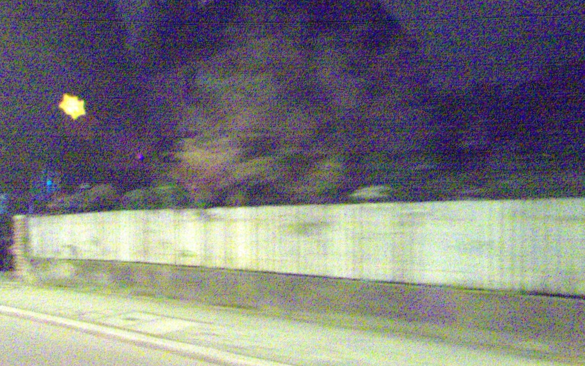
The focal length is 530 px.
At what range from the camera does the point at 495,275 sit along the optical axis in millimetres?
5895

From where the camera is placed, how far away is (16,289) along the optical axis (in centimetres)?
1098

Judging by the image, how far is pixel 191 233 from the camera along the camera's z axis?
8.79 metres

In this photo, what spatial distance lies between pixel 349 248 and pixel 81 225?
6455mm

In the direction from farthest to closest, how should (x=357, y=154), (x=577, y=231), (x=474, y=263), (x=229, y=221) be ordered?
(x=357, y=154), (x=229, y=221), (x=474, y=263), (x=577, y=231)

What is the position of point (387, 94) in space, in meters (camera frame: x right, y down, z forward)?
(1.52, -1.38, 8.84)

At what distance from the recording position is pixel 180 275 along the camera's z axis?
28.7 ft

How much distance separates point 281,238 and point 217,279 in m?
1.35

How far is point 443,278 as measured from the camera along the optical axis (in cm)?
623

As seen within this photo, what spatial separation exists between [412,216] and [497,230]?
0.93 metres

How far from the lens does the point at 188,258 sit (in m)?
9.01

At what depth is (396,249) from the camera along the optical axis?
21.5 ft

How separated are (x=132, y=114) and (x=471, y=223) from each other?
2839 cm

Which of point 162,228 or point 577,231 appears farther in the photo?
point 162,228

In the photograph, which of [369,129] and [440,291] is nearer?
[440,291]

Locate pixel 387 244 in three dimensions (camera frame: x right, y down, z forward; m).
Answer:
(1.16, 0.74, 6.65)

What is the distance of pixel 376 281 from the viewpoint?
6645mm

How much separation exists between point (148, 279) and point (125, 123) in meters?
23.3

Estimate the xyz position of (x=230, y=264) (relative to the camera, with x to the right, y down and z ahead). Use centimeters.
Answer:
(-98, 125, 833)

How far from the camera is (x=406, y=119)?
312 inches

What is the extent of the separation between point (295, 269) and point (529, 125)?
24.5 m

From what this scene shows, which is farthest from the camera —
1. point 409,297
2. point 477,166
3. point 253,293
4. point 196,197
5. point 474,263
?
point 196,197

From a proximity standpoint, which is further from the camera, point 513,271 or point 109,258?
point 109,258
